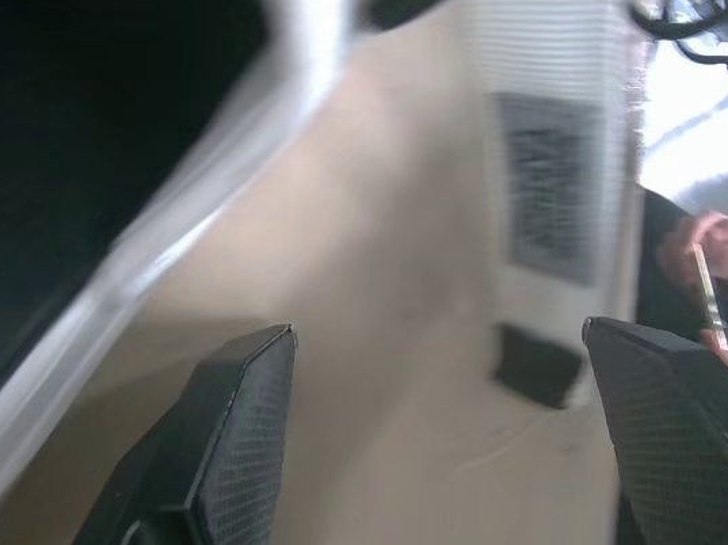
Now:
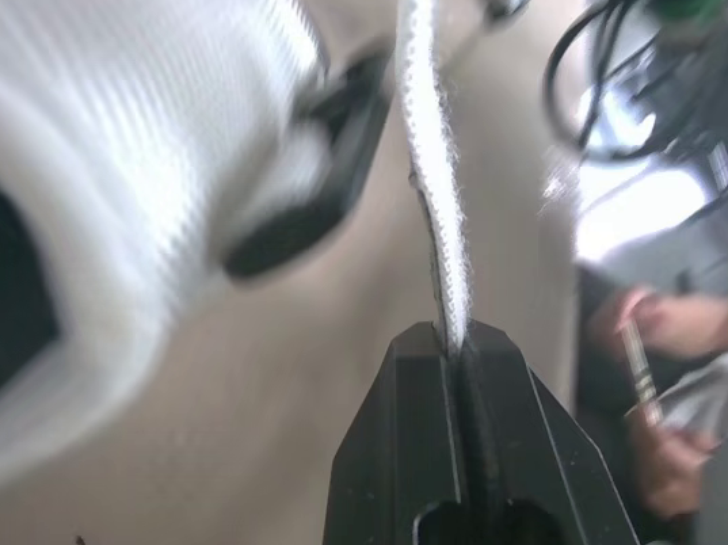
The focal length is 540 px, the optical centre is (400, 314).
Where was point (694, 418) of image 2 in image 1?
out of view
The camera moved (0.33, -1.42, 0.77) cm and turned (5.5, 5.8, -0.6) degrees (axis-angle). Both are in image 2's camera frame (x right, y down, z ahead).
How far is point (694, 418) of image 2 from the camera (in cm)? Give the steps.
Match in image 1: out of view, so can't triangulate
Depth by eye ≈ 83.5 cm
